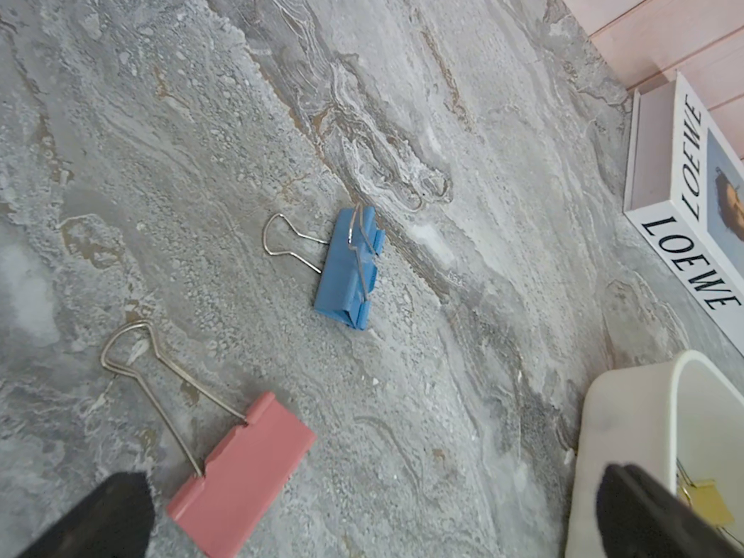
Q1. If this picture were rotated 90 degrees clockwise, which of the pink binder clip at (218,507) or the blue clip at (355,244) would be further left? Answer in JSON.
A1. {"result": "the pink binder clip"}

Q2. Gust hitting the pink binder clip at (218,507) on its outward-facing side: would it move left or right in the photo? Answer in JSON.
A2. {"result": "right"}

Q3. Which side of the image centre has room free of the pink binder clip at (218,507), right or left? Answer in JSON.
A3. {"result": "right"}

